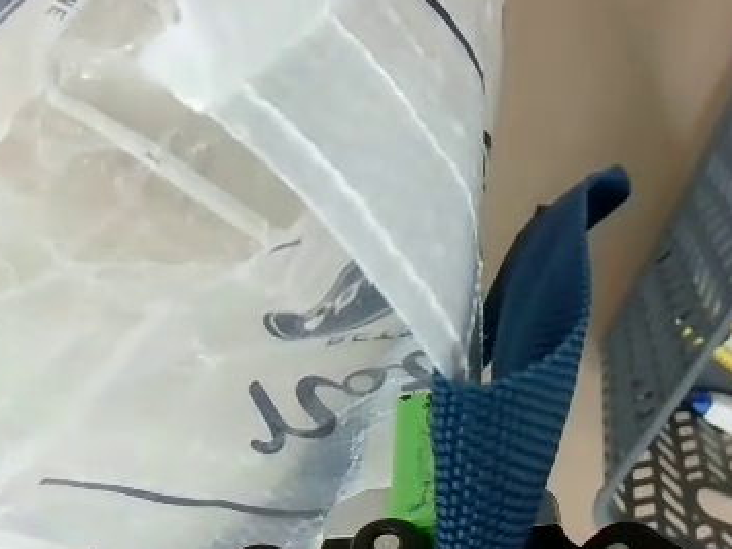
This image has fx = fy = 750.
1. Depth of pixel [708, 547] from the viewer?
324 millimeters
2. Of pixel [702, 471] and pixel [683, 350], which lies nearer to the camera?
pixel [683, 350]
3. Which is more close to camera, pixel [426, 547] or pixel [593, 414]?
pixel [426, 547]
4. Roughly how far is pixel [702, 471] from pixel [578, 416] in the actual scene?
77 millimeters
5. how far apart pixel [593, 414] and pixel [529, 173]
142 millimeters
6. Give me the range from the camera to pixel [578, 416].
408 millimeters
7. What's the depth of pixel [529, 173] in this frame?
368 millimeters
